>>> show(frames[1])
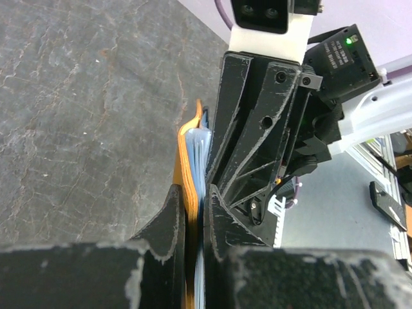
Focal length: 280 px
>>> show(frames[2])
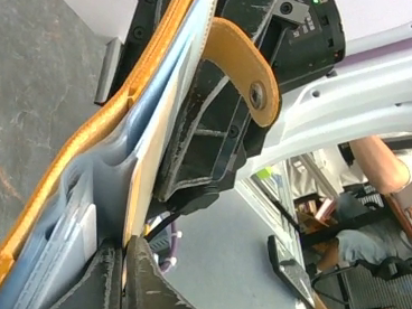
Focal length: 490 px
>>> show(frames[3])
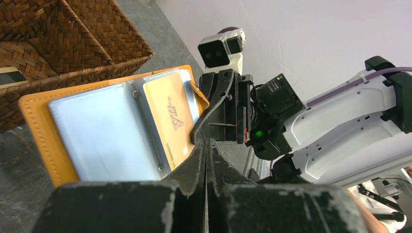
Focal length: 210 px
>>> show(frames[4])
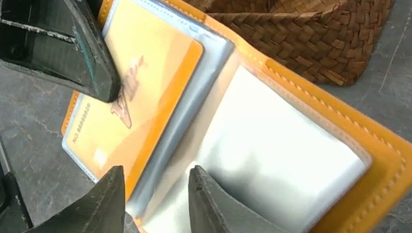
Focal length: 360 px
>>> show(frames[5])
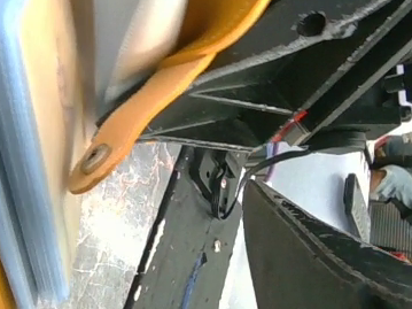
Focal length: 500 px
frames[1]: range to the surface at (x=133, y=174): 36.6 cm.
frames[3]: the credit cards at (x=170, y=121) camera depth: 19.1 cm.
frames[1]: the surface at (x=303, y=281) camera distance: 3.1 cm.
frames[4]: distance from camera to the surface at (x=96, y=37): 17.0 cm.
